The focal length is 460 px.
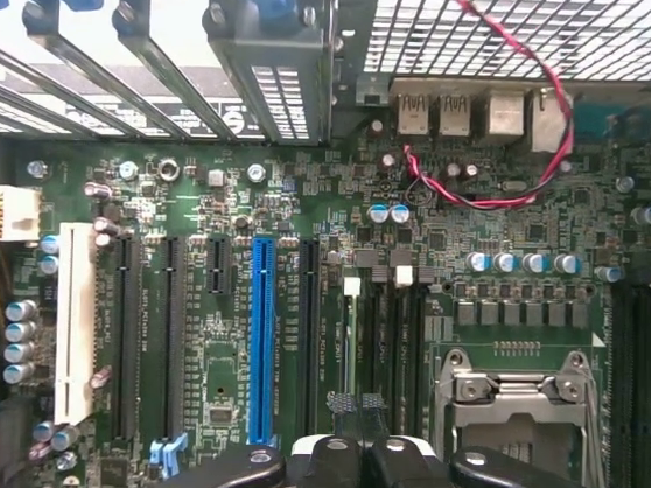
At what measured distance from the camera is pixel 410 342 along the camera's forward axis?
0.687ft

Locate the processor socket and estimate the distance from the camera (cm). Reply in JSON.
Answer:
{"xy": [519, 399], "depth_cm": 20.4}

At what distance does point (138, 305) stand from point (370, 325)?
0.105m

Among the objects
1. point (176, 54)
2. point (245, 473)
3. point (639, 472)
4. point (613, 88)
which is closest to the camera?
point (245, 473)

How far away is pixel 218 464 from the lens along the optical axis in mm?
86

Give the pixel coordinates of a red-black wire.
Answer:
[566, 112]

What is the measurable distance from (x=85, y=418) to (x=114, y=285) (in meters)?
0.062

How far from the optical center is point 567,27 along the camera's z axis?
13.2cm

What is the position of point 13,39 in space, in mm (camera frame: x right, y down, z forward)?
(-75, -49, 110)

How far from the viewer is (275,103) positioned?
148 mm

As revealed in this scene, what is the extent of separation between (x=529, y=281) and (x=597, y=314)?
3.6 centimetres

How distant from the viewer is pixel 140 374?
0.694 feet

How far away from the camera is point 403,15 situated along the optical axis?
128 mm

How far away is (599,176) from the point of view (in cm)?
21.2

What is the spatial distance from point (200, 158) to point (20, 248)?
0.092 meters

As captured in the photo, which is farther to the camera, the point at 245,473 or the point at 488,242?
the point at 488,242

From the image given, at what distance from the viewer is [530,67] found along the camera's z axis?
163 mm

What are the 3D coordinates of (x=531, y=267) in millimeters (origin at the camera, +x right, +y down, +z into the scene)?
(92, 11, 204)

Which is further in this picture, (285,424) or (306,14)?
(285,424)
